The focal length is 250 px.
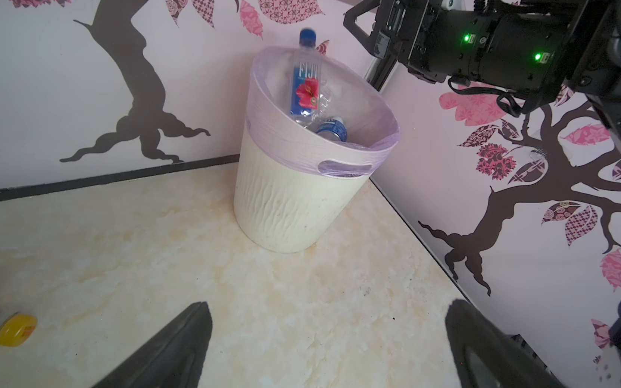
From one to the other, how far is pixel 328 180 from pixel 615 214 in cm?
58.1

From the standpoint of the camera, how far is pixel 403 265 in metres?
0.651

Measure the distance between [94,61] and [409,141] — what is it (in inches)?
29.03

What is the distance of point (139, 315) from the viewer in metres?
0.397

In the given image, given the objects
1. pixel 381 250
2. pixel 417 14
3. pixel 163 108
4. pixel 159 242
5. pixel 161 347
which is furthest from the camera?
pixel 381 250

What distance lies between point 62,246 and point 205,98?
33.2 cm

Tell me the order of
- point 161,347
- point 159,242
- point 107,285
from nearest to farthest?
point 161,347
point 107,285
point 159,242

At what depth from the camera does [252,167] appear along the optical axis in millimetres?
412

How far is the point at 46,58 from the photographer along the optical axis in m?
0.361

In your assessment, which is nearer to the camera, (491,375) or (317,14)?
(491,375)

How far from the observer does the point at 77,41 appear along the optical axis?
1.198 ft

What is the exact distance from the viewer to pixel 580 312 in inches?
21.08

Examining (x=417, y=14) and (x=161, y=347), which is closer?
(x=161, y=347)

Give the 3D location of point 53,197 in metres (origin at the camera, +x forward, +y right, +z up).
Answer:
(0.449, -0.430, -0.003)

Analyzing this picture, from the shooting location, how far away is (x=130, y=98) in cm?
45.9

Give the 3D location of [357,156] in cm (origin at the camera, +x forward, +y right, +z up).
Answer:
(33.7, 6.6, 4.9)

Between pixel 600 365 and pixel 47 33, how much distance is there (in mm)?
1147

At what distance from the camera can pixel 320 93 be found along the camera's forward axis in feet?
1.727

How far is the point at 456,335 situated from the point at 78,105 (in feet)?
1.894

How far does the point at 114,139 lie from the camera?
493mm

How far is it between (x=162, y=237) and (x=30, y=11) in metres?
0.336

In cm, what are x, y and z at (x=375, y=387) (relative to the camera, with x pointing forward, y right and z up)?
(45.5, 11.6, -31.5)

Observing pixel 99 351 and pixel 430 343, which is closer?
pixel 99 351
